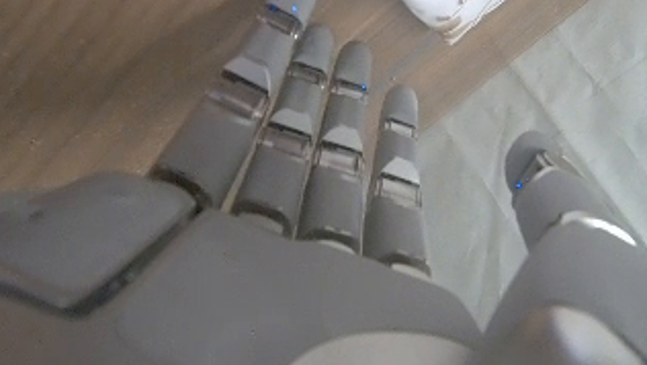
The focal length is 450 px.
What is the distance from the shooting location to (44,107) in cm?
16.0

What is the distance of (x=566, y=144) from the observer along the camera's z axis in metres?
0.49

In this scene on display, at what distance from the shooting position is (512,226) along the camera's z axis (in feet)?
1.74

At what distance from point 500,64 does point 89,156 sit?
43.7cm

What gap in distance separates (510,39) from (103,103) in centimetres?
38.2

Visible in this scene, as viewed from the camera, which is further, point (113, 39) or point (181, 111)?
point (181, 111)

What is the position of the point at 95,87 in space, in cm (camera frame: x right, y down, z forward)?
(-7.9, -3.1, 16.4)

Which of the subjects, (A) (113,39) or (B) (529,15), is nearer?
(A) (113,39)

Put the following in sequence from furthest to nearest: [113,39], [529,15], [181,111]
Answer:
[529,15]
[181,111]
[113,39]

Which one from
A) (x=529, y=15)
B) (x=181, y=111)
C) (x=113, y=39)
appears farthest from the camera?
(x=529, y=15)

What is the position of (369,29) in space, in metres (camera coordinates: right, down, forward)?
(0.025, -0.075, 0.233)

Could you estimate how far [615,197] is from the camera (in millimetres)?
473

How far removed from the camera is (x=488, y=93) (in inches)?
20.85

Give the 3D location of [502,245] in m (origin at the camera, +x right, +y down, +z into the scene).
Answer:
(0.216, 0.068, 0.537)

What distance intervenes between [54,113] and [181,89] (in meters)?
0.05

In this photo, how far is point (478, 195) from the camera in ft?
1.80

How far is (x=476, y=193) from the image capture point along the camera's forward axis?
1.800ft

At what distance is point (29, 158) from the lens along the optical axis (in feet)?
0.60

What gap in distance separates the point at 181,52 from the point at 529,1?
304 millimetres

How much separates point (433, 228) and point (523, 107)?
6.98 inches

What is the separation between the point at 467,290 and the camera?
0.56m

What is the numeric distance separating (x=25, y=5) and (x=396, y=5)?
0.16m
